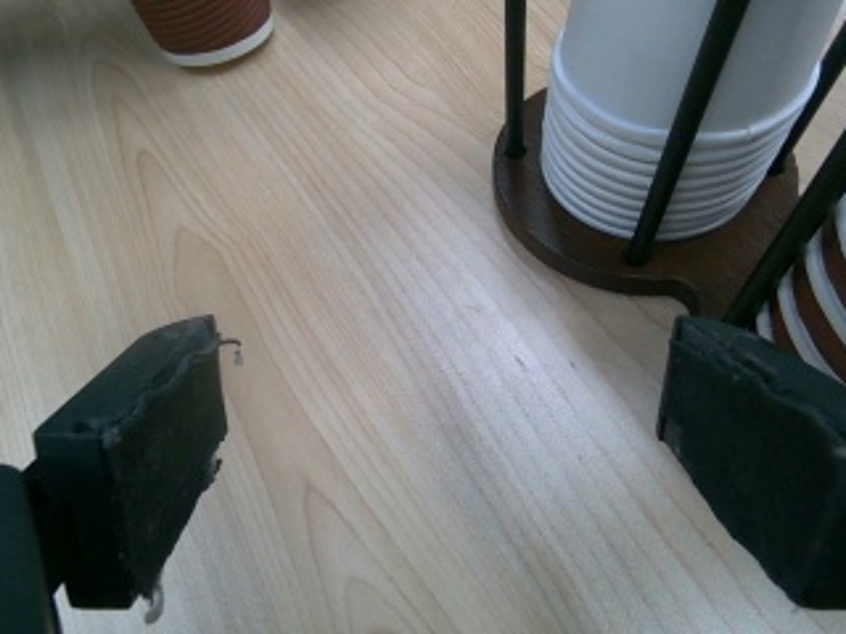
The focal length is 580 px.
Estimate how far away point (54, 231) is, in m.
0.255
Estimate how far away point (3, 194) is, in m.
0.272
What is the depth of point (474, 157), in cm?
24.2
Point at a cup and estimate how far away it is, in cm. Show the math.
Position in the image: (204, 33)
Edges: (149, 33), (270, 33)
Size in the image = 270 − 149 = 121 px
Actual size ≈ 6.0 cm
Distance from the camera = focal length × actual size ÷ size in the image = 580 × 6.0 ÷ 121 = 28.8 cm
